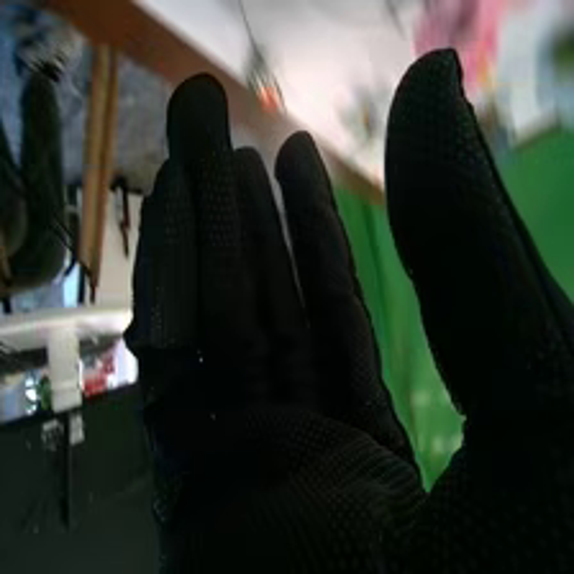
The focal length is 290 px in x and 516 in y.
Would you say the point at <375, 83> lies more than 10 inches from where the camera is? Answer in JSON.
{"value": false}
Is the point at <372, 111> nearer the camera than the point at <357, 147>, or is it the reverse? Answer in JSON.
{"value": "point at <372, 111>"}
How far does the point at <554, 37> lie from the point of view of this shot, in inches? Answer in JSON.
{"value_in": 8.4}
So how much further back is the point at <526, 88> than the point at <513, 29>, then, in inches? Answer in JSON.
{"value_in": 1.9}
What distance is the point at <283, 75> from the camera at, in inches? Answer in JSON.
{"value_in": 7.8}
